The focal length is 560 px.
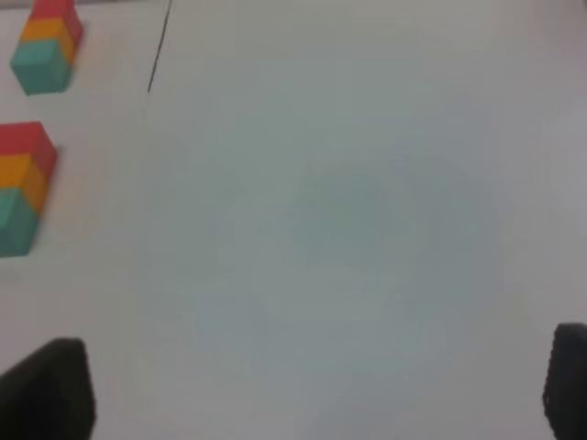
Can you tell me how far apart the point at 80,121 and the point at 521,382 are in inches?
17.07

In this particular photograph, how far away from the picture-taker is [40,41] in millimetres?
554

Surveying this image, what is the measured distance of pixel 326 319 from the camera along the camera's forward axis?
1.292ft

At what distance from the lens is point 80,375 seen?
114 millimetres

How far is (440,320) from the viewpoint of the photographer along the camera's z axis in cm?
39.2

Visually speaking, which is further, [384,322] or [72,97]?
[72,97]

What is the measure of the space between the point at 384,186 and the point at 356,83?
14.1cm

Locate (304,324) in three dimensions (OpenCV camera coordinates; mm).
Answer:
(7, 73, 391)

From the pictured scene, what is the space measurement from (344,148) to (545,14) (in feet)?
1.052

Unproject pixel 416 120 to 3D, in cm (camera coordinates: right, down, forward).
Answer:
(11.4, -9.4, 52.5)

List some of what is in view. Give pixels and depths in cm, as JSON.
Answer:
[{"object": "template", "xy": [47, 51], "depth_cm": 54.5}]

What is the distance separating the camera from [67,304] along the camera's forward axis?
1.327ft

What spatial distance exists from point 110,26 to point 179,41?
0.285ft

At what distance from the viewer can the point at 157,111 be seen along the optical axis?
53.8 centimetres

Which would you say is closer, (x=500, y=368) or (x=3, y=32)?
(x=500, y=368)

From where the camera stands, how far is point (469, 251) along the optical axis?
42.9 cm

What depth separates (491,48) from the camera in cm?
59.7

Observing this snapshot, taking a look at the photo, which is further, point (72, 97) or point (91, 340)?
point (72, 97)
